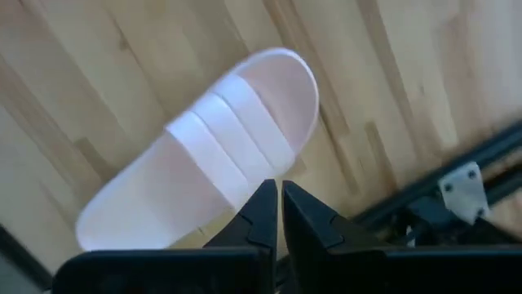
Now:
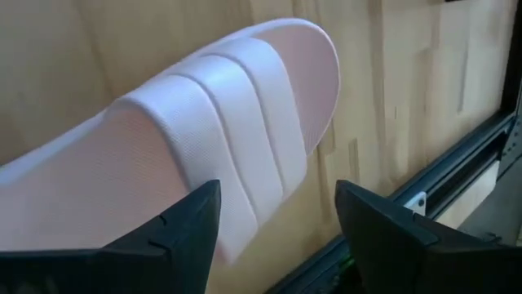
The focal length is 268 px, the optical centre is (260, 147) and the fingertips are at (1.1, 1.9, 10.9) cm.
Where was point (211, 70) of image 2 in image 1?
[205, 106]
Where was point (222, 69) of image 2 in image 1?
[211, 105]
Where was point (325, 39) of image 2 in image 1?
[298, 62]
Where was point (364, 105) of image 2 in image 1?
[376, 90]
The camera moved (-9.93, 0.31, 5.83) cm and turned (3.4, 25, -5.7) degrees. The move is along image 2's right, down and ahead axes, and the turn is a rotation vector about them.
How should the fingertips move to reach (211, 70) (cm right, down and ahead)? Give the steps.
In image 1: (205, 106)
Lens distortion: small
Corrected for the turn = (205, 106) rotated by (-3.4, -25, 5.7) degrees = (67, 102)
Disparity in x = 67 - 211 = -144 px
Pixels from centre = 67 - 260 = -193 px
Depth = (focal length * move right - pixels from centre * move ahead) / disparity = (268 * (-9.93) - (-193) * 5.83) / (-144) = (-2661.24 - (-1125.19)) / (-144) = -1536.05 / (-144) = 10.7 cm
Right of the camera = (x - centre x) * depth / focal length = (211 - 260) * 10.7 / 268 = -2.0 cm
Down from the camera = (y - centre y) * depth / focal length = (70 - 147) * 10.7 / 268 = -3.1 cm
From the fingertips = (right, down, depth) - fingertips = (-2.0, -3.1, 10.7) - (1.1, 1.9, 10.9) = (-3.1, -5.0, -0.2) cm
Would closing now pinch that exact spot? no
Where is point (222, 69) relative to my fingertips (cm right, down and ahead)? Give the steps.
In image 1: (211, 105)
Lens distortion: small
Corrected for the turn = (211, 105) rotated by (-3.4, -25, 5.7) degrees = (76, 102)
Disparity in x = 76 - 222 = -146 px
Pixels from centre = 76 - 260 = -184 px
Depth = (focal length * move right - pixels from centre * move ahead) / disparity = (268 * (-9.93) - (-184) * 5.83) / (-146) = (-2661.24 - (-1072.72)) / (-146) = -1588.52 / (-146) = 10.9 cm
Right of the camera = (x - centre x) * depth / focal length = (222 - 260) * 10.9 / 268 = -1.5 cm
Down from the camera = (y - centre y) * depth / focal length = (69 - 147) * 10.9 / 268 = -3.2 cm
From the fingertips = (right, down, depth) - fingertips = (-1.5, -3.2, 10.9) - (1.1, 1.9, 10.9) = (-2.6, -5.1, 0.0) cm
Would closing now pinch that exact spot? no
